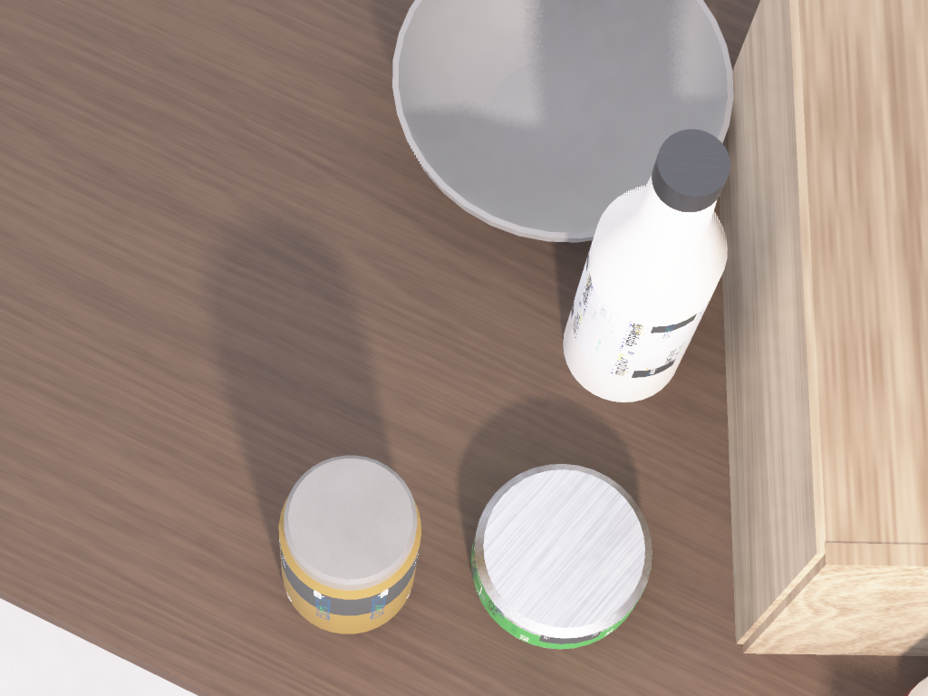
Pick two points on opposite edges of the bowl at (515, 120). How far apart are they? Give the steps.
Real size ≈ 16.5 cm
Opposite edges: (400, 120), (729, 120)
Size in the image = 729 − 400 = 329 px
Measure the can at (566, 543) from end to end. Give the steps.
Real size ≈ 8.8 cm
Opposite edges: (522, 640), (598, 473)
Size in the image = √((598 − 522)² + (640 − 473)²) = 183 px
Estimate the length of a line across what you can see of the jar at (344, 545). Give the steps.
Real size ≈ 6.2 cm
Opposite edges: (280, 545), (419, 545)
Size in the image = 419 − 280 = 139 px
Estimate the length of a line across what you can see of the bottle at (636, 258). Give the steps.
Real size ≈ 5.8 cm
Opposite edges: (592, 244), (716, 285)
Size in the image = √((716 − 592)² + (285 − 244)²) = 131 px
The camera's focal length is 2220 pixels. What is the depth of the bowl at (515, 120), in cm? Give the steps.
Depth = focal length × real size / size in the image = 2220 × 16.5 / 329 = 111.3 cm
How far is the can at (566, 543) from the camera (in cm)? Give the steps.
Depth = focal length × real size / size in the image = 2220 × 8.8 / 183 = 106.8 cm
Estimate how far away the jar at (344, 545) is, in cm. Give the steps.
Depth = focal length × real size / size in the image = 2220 × 6.2 / 139 = 99.0 cm
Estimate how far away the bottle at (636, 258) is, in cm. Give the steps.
Depth = focal length × real size / size in the image = 2220 × 5.8 / 131 = 98.3 cm
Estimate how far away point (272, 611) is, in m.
1.067
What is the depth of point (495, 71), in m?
1.162
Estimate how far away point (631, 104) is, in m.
1.160
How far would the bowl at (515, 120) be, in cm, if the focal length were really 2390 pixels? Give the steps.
Depth = focal length × real size / size in the image = 2390 × 16.5 / 329 = 119.9 cm
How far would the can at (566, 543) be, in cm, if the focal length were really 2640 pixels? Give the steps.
Depth = focal length × real size / size in the image = 2640 × 8.8 / 183 = 127.0 cm
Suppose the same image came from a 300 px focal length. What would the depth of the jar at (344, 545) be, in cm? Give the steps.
Depth = focal length × real size / size in the image = 300 × 6.2 / 139 = 13.4 cm
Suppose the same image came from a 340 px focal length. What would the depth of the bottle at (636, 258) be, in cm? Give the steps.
Depth = focal length × real size / size in the image = 340 × 5.8 / 131 = 15.1 cm
